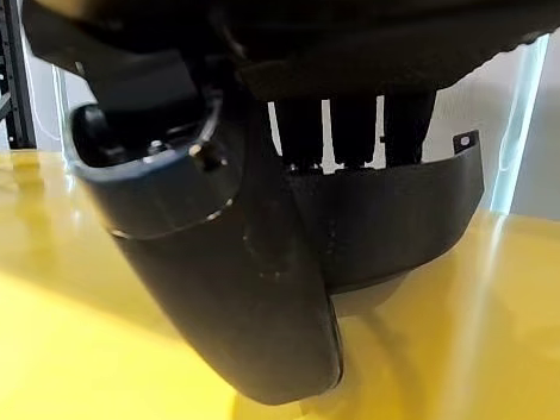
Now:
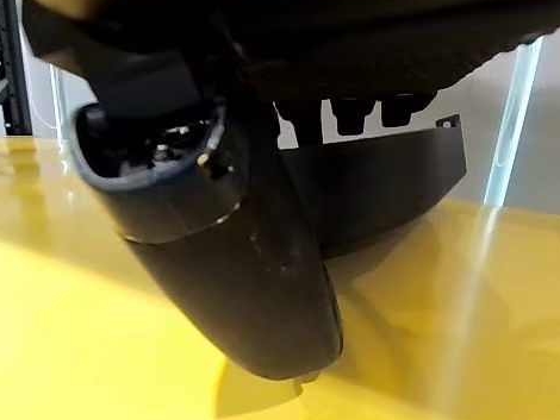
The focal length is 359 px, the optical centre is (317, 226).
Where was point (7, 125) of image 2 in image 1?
[11, 139]
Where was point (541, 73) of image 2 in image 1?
[545, 76]
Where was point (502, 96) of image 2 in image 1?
[505, 100]
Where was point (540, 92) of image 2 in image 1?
[543, 94]
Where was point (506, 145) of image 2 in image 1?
[512, 150]
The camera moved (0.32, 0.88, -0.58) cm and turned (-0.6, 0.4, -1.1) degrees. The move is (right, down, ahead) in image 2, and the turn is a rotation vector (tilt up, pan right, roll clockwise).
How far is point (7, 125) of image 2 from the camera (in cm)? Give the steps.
Match in image 1: (11, 139)
Lens distortion: small
Corrected for the turn = (11, 139) rotated by (0.6, -0.4, 1.1) degrees = (8, 129)
Parallax in y = 129 - 125 = 4 px, too small to triangulate
Estimated depth: about 87.2 cm
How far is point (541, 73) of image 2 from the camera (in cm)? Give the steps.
Match in image 1: (545, 76)
Lens distortion: small
Corrected for the turn = (545, 76) rotated by (0.6, -0.4, 1.1) degrees = (545, 77)
Parallax in x = 545 - 541 = 4 px, too small to triangulate
Estimated depth: about 51.9 cm
